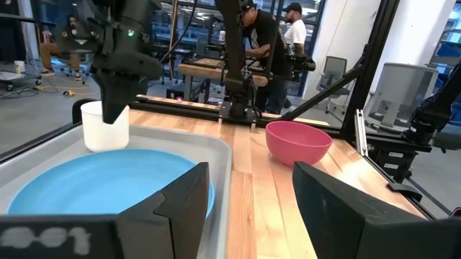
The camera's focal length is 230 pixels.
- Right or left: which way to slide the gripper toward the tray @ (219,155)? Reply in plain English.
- In this image, the tray @ (219,155) sits on the gripper's left.
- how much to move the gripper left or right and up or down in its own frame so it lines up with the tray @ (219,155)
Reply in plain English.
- The in-plane displacement from the gripper axis to the tray @ (219,155) amounts to 0.041 m left and 0.179 m down.
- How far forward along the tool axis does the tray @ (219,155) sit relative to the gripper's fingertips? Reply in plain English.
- Along where the gripper points, the separation between its tips and the tray @ (219,155) is 0.387 m.
